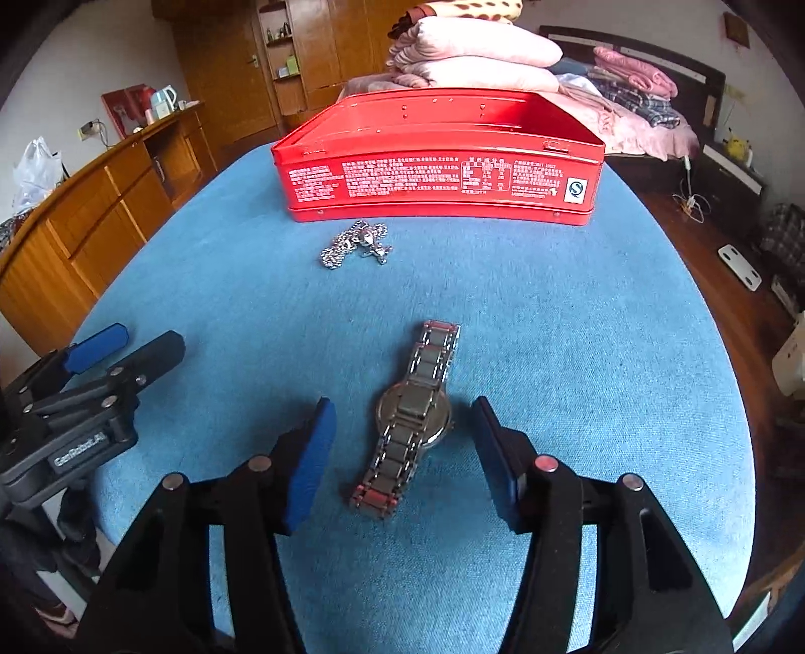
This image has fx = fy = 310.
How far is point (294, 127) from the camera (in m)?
2.735
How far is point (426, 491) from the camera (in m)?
0.107
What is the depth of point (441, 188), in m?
0.200
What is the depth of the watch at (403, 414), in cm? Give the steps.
Real size: about 3.0 cm
Endpoints: (379, 400), (442, 437)
Size in pixels = sqrt((442 - 379)^2 + (437 - 400)^2) = 73 px
Depth = focal length * real size / size in pixels = 310 * 3.0 / 73 = 12.7 cm
